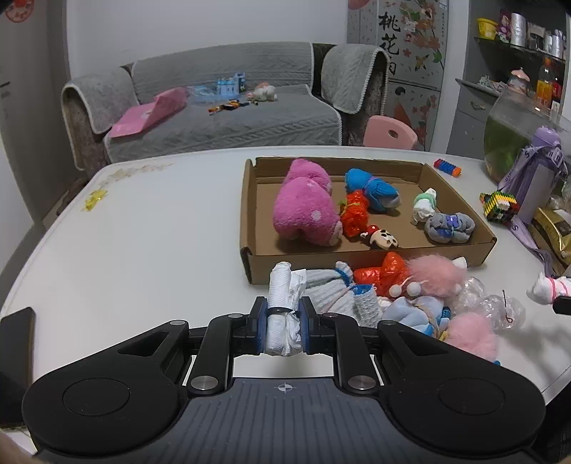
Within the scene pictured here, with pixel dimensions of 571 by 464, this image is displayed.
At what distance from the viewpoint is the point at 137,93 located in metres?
1.32

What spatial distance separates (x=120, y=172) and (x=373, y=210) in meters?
0.54

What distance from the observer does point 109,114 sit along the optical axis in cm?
103.9

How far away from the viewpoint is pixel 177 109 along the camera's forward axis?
1.16 meters

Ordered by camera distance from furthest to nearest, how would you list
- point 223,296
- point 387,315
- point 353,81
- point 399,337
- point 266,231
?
point 353,81
point 266,231
point 223,296
point 387,315
point 399,337

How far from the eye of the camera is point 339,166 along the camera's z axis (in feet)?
1.44

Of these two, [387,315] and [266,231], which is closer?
[387,315]

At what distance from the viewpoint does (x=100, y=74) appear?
3.089 feet

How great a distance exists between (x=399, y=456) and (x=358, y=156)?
1.930 ft

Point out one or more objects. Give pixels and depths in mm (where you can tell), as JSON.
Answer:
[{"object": "dark phone", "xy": [18, 332]}, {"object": "cardboard tray", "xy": [368, 255], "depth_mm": 263}, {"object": "pink plush", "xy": [307, 209], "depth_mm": 285}]

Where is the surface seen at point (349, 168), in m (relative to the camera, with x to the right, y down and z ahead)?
(0.111, -0.129, 0.441)

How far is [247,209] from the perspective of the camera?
0.996 feet

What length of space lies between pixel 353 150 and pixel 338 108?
69.5 centimetres

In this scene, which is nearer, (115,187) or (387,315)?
(387,315)

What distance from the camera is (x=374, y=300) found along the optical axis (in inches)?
8.07

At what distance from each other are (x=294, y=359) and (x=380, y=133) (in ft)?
3.12

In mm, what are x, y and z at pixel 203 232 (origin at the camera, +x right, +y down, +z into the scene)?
(-110, -15, 354)

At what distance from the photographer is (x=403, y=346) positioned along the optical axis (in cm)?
7.7
